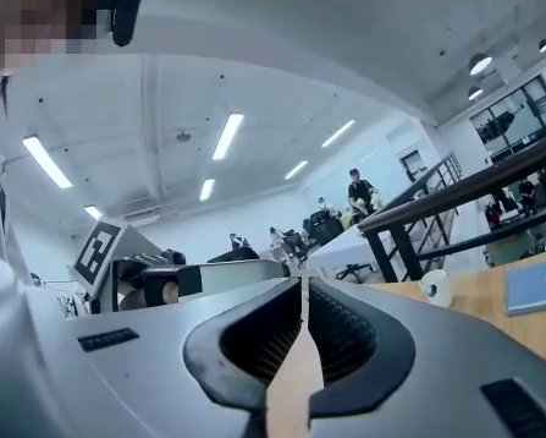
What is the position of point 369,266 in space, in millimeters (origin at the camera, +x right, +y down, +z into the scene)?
(1338, 715, 2410)

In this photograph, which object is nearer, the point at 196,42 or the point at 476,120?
the point at 196,42

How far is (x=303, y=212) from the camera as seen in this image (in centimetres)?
576.8

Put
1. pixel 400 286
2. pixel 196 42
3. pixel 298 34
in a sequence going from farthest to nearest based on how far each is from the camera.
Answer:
pixel 298 34 → pixel 196 42 → pixel 400 286

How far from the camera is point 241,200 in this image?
19.966 ft

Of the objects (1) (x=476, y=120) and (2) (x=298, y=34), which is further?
(1) (x=476, y=120)

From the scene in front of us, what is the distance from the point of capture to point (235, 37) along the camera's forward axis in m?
0.720

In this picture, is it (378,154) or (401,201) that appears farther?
(378,154)

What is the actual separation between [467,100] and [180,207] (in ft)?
29.459

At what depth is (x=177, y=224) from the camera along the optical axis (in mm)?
5241

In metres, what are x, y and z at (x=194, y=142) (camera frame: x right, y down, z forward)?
(-1.631, -1.478, 3.504)

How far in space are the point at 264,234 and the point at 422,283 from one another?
5.310m

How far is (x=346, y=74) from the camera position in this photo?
1229 mm

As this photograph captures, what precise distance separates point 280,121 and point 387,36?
9.170 feet

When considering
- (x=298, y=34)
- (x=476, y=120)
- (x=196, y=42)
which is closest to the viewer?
(x=196, y=42)

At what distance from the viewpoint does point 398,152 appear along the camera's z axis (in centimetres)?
377.6

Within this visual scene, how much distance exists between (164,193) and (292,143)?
3827 mm

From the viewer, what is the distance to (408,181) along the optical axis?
3.734 metres

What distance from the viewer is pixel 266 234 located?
567.0cm

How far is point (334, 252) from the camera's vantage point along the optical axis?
168.0cm

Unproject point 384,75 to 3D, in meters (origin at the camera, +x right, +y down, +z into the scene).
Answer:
(1.395, -1.856, 1.660)

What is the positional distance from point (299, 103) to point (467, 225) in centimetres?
375.1

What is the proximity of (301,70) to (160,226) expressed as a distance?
5335mm
